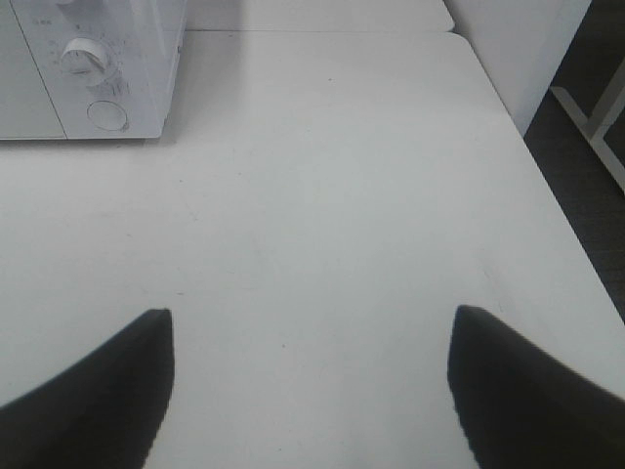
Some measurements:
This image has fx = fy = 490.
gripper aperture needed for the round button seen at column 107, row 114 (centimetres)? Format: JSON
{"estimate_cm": 3.6}

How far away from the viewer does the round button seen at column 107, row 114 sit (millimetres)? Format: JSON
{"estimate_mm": 475}

